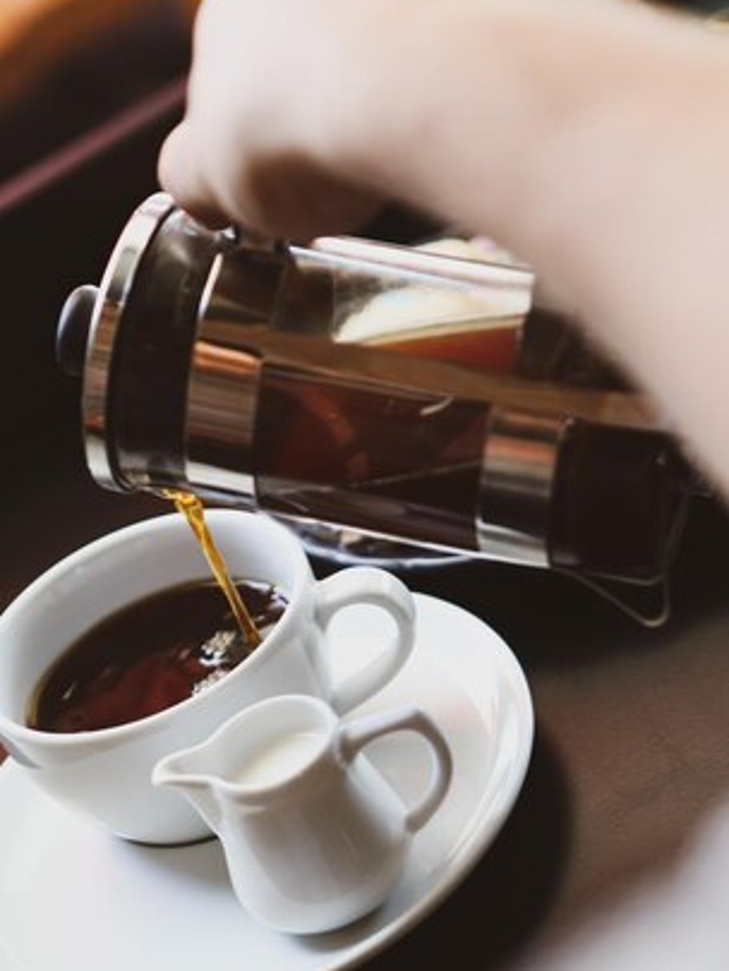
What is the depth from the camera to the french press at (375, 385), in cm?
55.5
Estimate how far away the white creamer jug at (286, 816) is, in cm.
62.1
